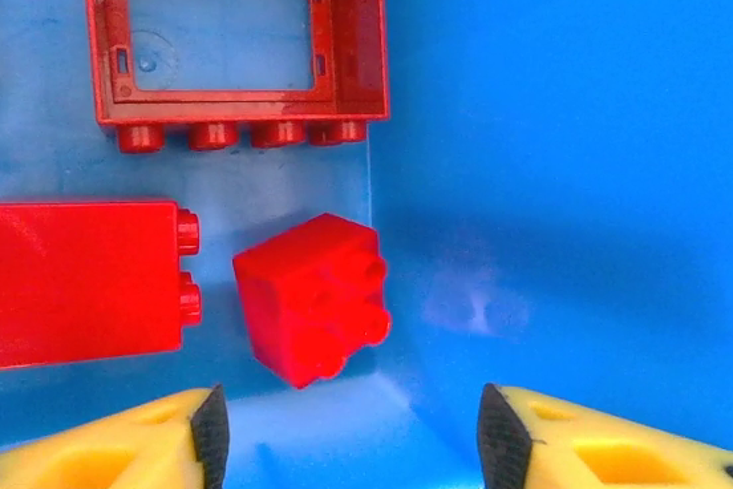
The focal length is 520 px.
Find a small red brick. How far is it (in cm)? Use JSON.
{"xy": [314, 316], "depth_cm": 12.8}
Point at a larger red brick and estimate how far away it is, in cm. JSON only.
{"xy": [69, 283], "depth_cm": 9.8}
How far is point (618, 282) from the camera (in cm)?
8.9
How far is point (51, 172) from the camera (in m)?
0.126
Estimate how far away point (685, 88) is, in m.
0.077
